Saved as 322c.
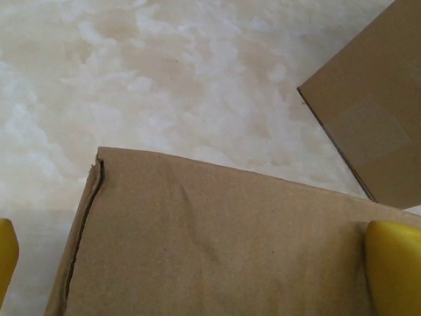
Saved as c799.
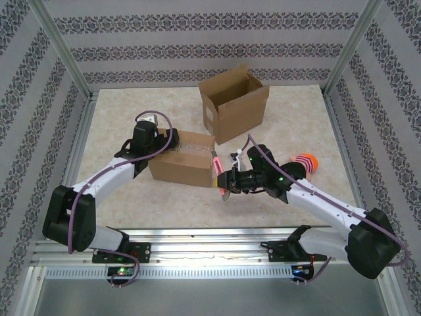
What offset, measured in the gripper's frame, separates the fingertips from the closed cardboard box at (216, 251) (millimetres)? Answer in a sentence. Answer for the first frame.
Getting the fingertips onto the closed cardboard box at (216, 251) requires moving 8 mm right, 3 mm down and 2 mm back.

